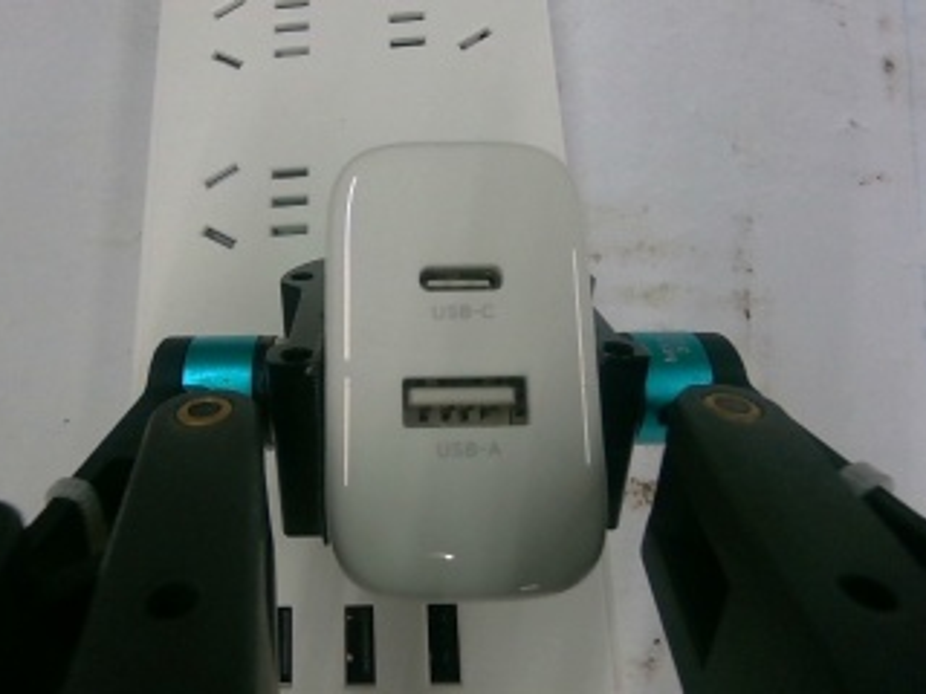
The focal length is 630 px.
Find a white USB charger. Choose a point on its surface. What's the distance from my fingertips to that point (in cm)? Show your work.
Where the fingertips would meet: pixel (431, 382), depth ~ 11.2 cm
White USB charger: pixel (458, 374), depth ~ 7.9 cm
Ahead = object depth - fingertip depth = 7.9 - 11.2 = -3.3 cm
Right of the fingertips ~ 0.1 cm
Down from the fingertips ~ -0.3 cm
Straight-line distance = sqrt(ahead**2 + right**2 + down**2) = sqrt((-3.3)**2 + 0.1**2 + (-0.3)**2) = 3.3 cm
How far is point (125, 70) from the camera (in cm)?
17.4
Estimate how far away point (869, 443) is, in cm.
13.3
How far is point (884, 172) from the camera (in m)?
0.149
